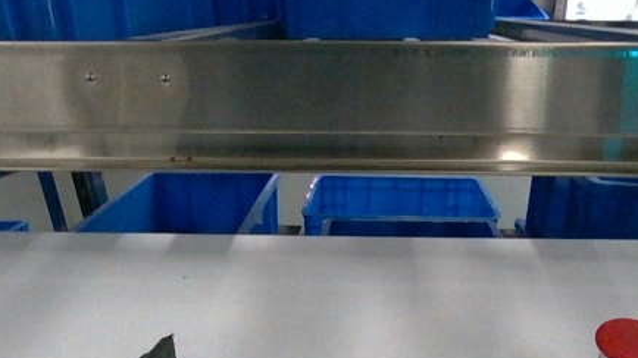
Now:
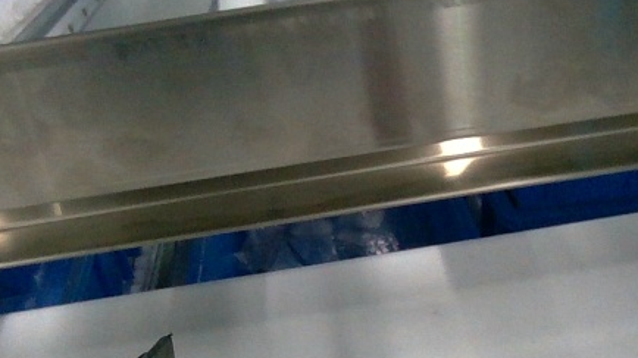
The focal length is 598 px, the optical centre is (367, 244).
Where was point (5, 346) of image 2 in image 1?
[241, 249]
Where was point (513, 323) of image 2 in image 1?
[582, 279]
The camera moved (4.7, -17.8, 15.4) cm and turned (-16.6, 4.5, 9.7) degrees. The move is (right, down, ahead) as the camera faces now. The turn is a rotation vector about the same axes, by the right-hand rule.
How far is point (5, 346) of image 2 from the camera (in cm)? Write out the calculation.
Same point in image 1: (241, 249)
Lens distortion: small
With the camera's turn undone = (241, 249) rotated by (16.6, -4.5, -9.7) degrees = (173, 97)
Parallax in y = 97 - 346 = -249 px
Pixels from centre = 97 - 244 = -147 px
Depth = (focal length · move down - pixels from centre · move ahead) / parallax = (598 · (-17.8) - (-147) · 15.4) / (-249) = (-10644.4 - (-2263.8)) / (-249) = -8380.6 / (-249) = 33.7 cm
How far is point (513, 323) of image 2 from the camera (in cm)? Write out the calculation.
Same point in image 1: (582, 279)
Lens distortion: small
With the camera's turn undone = (582, 279) rotated by (16.6, -4.5, -9.7) degrees = (525, 72)
Parallax in y = 72 - 323 = -251 px
Pixels from centre = 72 - 244 = -172 px
Depth = (focal length · move down - pixels from centre · move ahead) / parallax = (598 · (-17.8) - (-172) · 15.4) / (-251) = (-10644.4 - (-2648.8)) / (-251) = -7995.6 / (-251) = 31.9 cm
